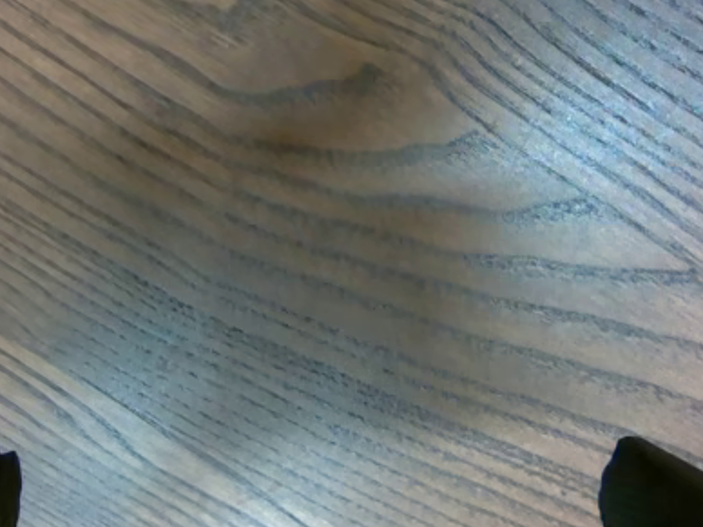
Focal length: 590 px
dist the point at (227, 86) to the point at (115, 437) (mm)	110
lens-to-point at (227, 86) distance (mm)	142
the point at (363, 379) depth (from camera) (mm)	164
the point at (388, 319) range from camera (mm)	159
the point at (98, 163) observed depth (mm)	148
